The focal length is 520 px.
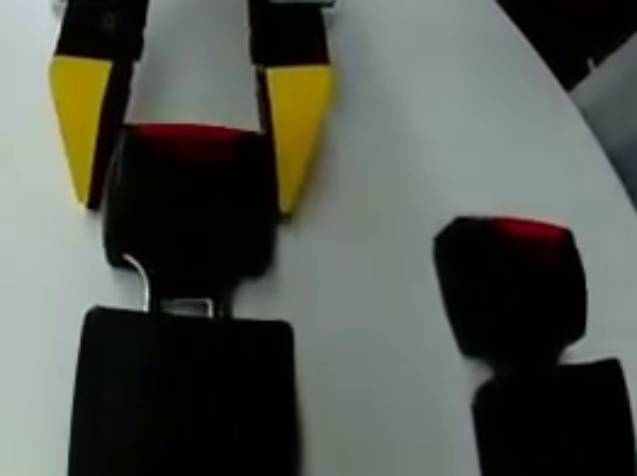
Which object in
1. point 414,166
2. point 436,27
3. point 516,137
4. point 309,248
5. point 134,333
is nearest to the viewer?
point 134,333

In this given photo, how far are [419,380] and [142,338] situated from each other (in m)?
0.091

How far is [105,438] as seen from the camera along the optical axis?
0.360 feet

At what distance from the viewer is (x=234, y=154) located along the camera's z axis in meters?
0.157

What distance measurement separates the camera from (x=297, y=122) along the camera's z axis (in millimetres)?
162

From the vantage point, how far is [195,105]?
199mm

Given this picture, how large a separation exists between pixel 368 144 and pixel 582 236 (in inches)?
4.60

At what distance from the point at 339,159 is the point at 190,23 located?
0.102 metres

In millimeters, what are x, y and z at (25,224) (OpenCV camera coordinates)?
(-95, -6, 150)

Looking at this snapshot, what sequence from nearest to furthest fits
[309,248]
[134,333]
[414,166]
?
[134,333] → [309,248] → [414,166]

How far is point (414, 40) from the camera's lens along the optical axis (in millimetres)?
275

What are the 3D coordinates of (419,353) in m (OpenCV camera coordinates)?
(0.035, 0.037, 0.169)

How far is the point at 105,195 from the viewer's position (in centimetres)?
14.6

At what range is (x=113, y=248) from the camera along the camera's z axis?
0.464ft

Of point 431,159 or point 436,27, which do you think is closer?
point 431,159

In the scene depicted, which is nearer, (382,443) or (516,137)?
(382,443)

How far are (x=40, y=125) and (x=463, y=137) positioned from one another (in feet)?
0.612

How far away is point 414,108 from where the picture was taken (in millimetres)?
239

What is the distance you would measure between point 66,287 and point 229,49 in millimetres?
137

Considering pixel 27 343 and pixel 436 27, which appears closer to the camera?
pixel 27 343

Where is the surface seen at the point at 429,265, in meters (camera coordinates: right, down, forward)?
(0.042, 0.010, 0.190)

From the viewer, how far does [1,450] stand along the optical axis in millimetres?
112

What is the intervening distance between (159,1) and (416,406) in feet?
0.720
